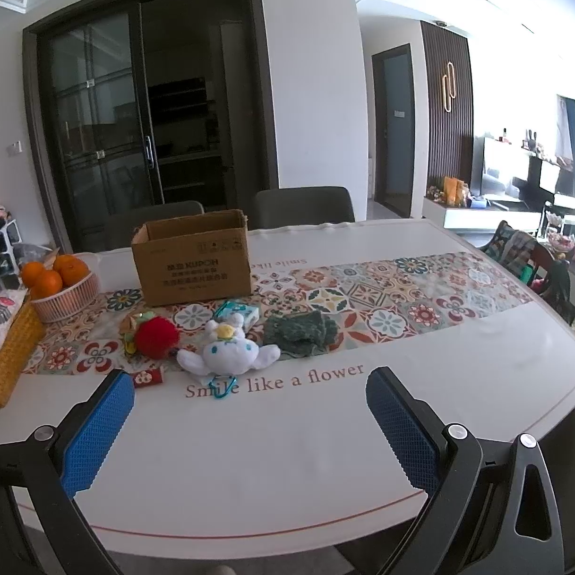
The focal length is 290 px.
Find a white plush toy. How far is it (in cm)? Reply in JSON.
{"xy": [227, 353], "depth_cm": 41.2}
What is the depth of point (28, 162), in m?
1.395
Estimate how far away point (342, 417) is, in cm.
34.9
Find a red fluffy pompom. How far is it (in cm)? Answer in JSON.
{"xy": [156, 336], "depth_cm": 45.9}
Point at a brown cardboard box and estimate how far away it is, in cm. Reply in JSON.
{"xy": [188, 257], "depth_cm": 55.7}
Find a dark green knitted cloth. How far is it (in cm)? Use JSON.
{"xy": [309, 334], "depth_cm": 45.8}
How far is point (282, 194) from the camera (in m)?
0.992
